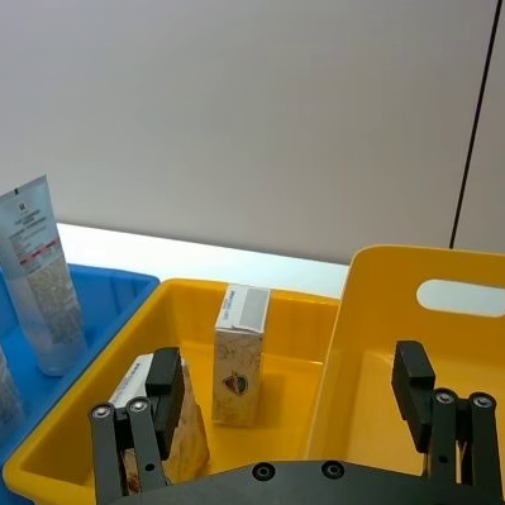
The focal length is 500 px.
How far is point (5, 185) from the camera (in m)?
0.71
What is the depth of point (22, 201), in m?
0.38
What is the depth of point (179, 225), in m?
0.68
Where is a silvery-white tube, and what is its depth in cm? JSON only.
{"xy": [18, 220], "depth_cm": 37.5}
